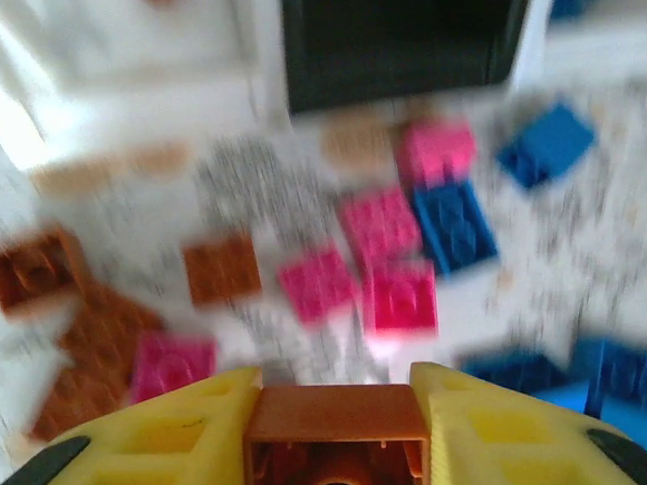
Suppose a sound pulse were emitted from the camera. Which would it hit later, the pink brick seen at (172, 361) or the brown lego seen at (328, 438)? the pink brick
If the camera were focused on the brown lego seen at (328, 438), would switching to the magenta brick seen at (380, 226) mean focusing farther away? yes
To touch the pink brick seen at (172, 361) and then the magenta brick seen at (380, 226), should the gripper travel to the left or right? right
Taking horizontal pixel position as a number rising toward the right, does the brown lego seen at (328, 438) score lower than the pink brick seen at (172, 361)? no
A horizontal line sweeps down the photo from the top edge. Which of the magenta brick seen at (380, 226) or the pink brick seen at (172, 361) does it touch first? the magenta brick
